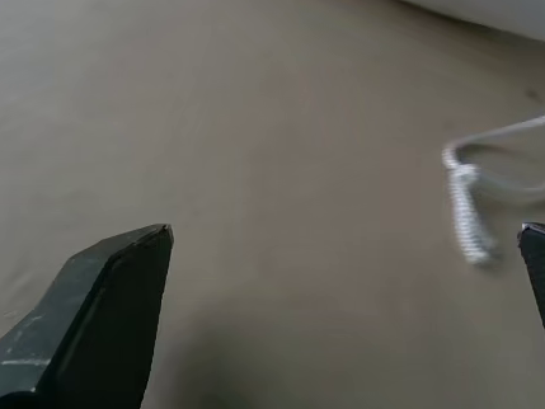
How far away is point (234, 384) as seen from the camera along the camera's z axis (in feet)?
0.322

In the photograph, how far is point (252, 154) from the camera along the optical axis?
0.486 ft

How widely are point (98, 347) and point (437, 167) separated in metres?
0.125

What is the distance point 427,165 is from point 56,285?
12.3 centimetres

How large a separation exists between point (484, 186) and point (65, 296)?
0.435ft

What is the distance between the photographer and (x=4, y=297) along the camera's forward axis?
0.106 meters

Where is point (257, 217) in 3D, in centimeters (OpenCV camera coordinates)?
(-0.4, 0.4, 13.1)

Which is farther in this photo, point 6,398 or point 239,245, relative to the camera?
point 239,245

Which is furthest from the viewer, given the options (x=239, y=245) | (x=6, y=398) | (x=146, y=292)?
(x=239, y=245)

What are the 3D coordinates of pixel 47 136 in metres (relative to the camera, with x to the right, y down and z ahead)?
(-0.060, -0.018, 0.138)

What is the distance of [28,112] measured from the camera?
14.3 centimetres

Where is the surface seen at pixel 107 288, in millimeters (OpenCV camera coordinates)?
(-23, 12, 72)

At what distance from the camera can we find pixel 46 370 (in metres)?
0.059

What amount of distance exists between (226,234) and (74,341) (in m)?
0.065

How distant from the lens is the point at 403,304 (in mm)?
121

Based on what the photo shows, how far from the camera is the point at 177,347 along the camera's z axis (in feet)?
0.330

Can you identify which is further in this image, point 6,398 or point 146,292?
point 146,292

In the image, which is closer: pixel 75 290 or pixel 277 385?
pixel 75 290

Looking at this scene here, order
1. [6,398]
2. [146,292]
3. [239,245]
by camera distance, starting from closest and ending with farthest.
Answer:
1. [6,398]
2. [146,292]
3. [239,245]

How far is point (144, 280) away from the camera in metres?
0.085

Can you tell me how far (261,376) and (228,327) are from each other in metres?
0.013

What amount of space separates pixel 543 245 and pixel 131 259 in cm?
7.5

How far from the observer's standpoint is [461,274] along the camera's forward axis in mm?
132
